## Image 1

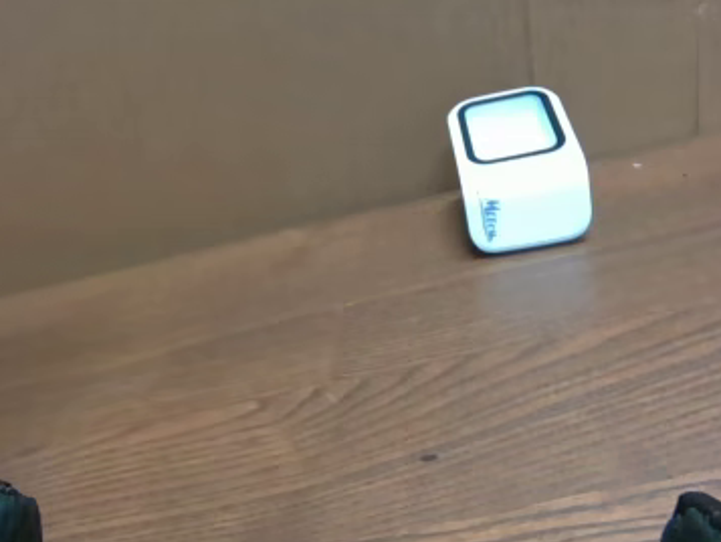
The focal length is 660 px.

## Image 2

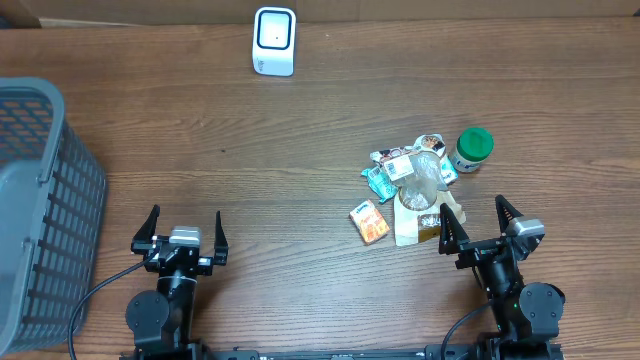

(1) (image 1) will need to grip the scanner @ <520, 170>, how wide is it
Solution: 90 mm
